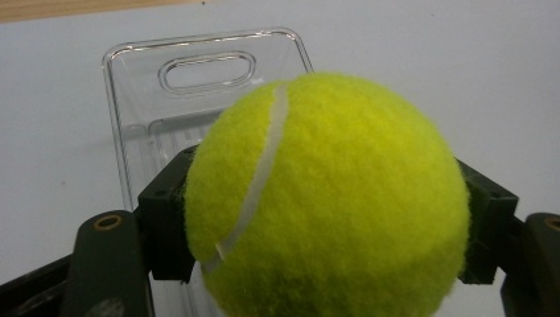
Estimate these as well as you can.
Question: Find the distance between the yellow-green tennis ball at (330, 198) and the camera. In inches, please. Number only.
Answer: 1.9

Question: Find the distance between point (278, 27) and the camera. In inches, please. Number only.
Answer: 10.3

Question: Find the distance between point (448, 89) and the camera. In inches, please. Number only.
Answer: 10.7

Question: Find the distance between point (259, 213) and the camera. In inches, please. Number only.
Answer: 2.0

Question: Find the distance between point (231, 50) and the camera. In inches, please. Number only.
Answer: 6.2

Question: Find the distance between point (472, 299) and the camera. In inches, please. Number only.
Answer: 8.1

